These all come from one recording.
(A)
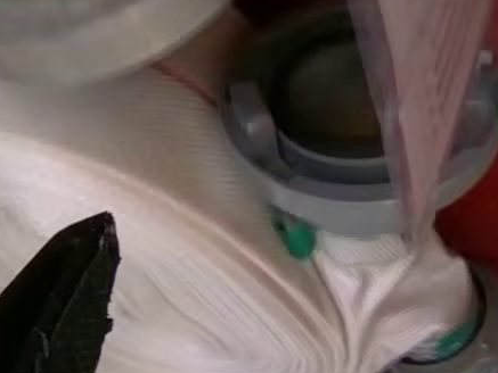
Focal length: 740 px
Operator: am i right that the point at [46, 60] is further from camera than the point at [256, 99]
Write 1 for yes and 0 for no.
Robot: 0
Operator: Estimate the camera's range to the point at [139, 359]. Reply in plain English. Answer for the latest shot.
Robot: The photo places the point at [139, 359] at a depth of 0.427 m.
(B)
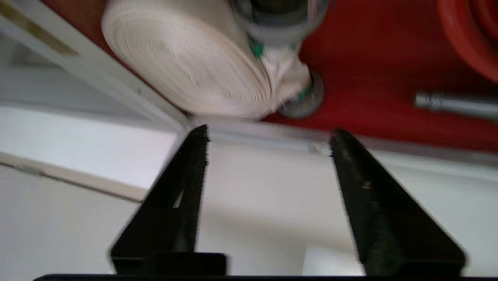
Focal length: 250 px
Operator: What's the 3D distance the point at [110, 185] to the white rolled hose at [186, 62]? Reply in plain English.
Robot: The real-world distance between the point at [110, 185] and the white rolled hose at [186, 62] is approximately 0.437 m.
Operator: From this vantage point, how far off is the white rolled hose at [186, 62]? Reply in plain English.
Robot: Measured from the camera, the white rolled hose at [186, 62] is 0.329 m away.
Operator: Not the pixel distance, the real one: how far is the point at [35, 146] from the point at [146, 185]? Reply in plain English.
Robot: The actual distance between the point at [35, 146] and the point at [146, 185] is close to 0.401 m.
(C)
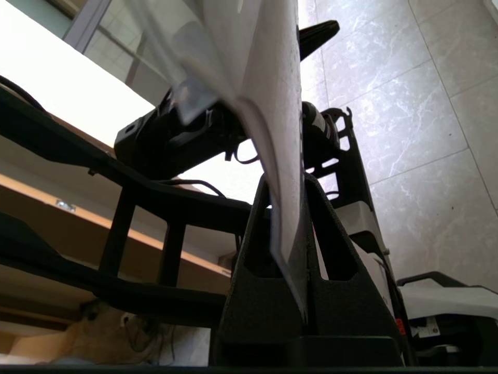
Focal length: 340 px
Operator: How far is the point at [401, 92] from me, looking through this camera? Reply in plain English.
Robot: The point at [401, 92] appears at a camera distance of 1.708 m.
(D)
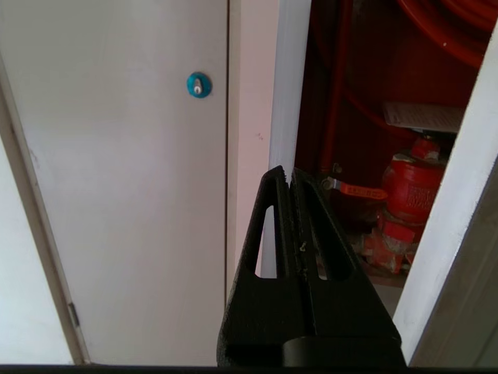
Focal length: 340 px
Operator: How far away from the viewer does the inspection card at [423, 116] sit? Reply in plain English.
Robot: The distance between the lens and the inspection card at [423, 116] is 0.488 m.
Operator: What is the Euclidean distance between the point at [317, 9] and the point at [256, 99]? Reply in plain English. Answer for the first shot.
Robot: Taking depth into account, the point at [317, 9] and the point at [256, 99] are 0.051 m apart.
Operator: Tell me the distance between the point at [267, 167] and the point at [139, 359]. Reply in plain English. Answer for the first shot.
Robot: The straight-line distance between the point at [267, 167] and the point at [139, 359] is 0.195 m.
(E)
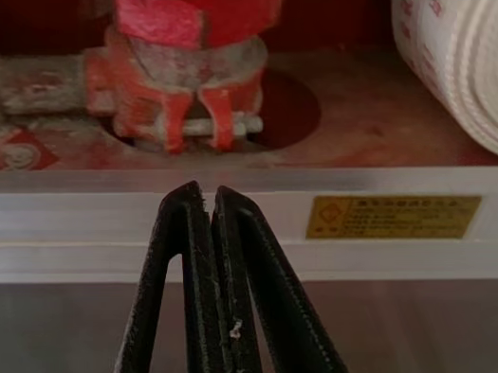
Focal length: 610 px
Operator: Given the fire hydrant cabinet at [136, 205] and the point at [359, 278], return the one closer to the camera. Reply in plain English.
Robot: Of the fire hydrant cabinet at [136, 205] and the point at [359, 278], the one in front from the camera's view is the fire hydrant cabinet at [136, 205].
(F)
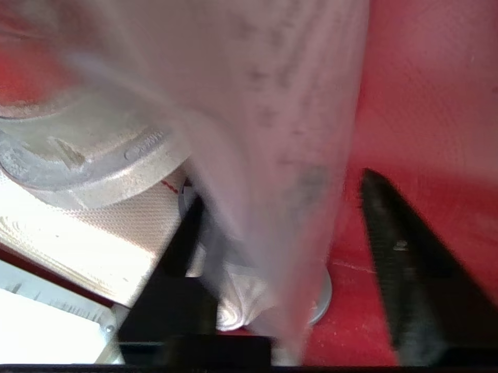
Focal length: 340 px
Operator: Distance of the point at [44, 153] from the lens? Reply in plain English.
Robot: From the lens, the point at [44, 153] is about 0.141 m away.
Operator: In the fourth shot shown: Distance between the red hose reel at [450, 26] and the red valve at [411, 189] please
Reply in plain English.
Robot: The real-world distance between the red hose reel at [450, 26] and the red valve at [411, 189] is approximately 0.235 m.
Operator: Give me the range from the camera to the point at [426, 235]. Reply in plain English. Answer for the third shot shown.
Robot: The camera sees the point at [426, 235] at a depth of 1.307 m.
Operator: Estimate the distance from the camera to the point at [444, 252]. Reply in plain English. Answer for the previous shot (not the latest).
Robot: By my estimate, the point at [444, 252] is 0.389 m from the camera.
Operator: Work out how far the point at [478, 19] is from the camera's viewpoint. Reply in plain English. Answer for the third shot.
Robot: The camera is separated from the point at [478, 19] by 1.578 m.
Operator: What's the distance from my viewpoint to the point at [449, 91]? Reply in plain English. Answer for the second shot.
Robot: The point at [449, 91] is at a depth of 0.464 m.
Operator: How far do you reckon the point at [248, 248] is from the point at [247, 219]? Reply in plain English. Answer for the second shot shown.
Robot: The point at [248, 248] and the point at [247, 219] are 0.052 m apart.
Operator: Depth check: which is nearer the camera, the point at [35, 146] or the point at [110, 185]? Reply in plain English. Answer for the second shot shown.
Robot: Of the point at [110, 185] and the point at [35, 146], the one nearer the lens is the point at [110, 185].
